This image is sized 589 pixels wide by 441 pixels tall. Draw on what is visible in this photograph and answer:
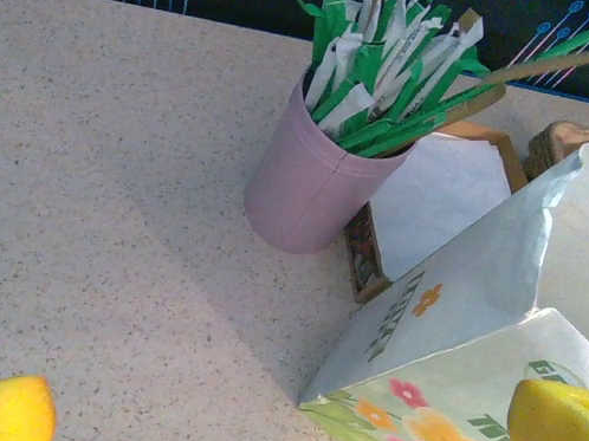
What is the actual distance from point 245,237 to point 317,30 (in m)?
0.201

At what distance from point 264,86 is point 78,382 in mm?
380

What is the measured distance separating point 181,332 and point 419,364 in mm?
216

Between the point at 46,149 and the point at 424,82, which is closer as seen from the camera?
the point at 424,82

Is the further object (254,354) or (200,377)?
(254,354)

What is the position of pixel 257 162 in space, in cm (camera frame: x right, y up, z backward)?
(-4.0, 6.2, -49.4)

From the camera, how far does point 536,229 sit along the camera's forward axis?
0.639 ft

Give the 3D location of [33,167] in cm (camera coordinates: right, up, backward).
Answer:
(-23.6, 4.8, -40.4)

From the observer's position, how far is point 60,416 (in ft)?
1.043

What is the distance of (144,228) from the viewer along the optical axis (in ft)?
1.353

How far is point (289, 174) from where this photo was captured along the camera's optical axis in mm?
372

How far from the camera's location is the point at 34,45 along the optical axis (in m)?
0.470

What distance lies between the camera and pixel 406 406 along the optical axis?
10.44 inches

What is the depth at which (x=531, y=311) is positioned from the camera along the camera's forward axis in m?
0.169

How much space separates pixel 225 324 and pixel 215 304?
2.0 cm

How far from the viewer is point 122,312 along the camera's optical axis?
0.369 m
